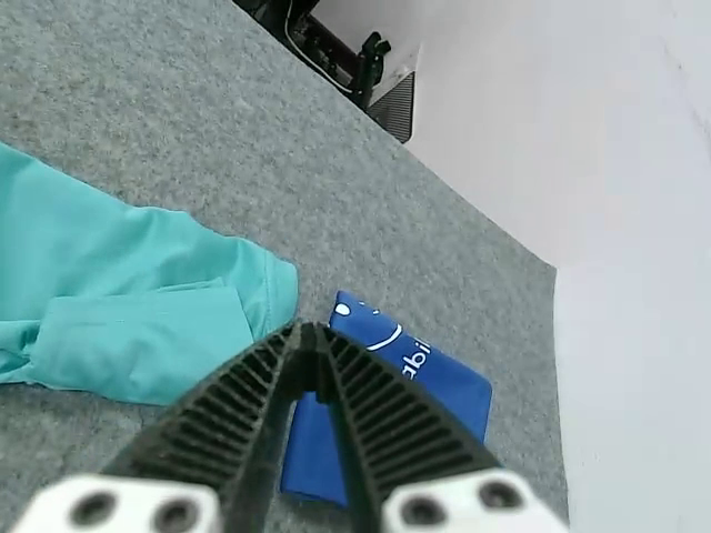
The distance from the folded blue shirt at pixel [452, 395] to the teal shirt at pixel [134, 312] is 27.8 cm.
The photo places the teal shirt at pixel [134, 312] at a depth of 31.0 cm.
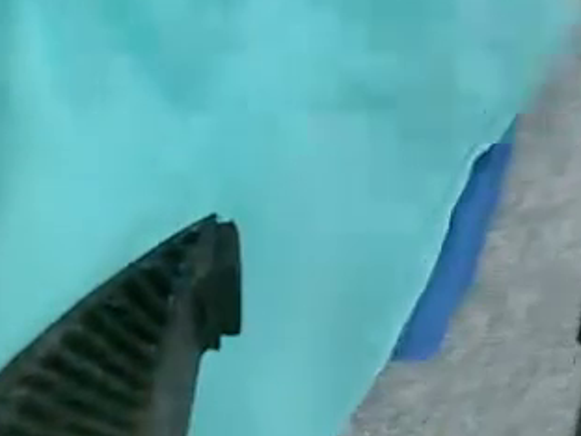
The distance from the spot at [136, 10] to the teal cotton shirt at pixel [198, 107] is 2.7 cm.
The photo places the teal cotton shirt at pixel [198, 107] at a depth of 20.1 cm.
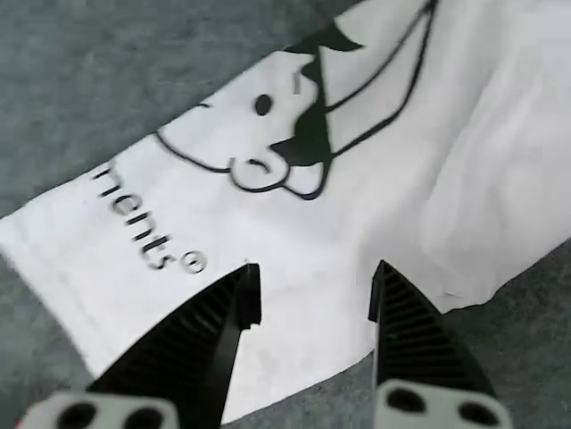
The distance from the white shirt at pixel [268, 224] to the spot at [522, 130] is 12.0 cm.
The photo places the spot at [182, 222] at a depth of 20.5 cm.
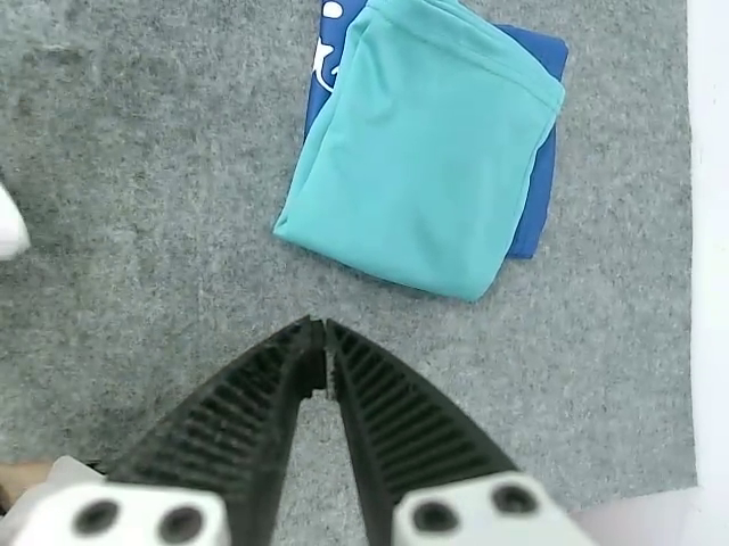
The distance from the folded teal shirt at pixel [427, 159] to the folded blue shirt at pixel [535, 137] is 7.9 cm.
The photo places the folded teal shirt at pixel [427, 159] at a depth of 31.2 cm.
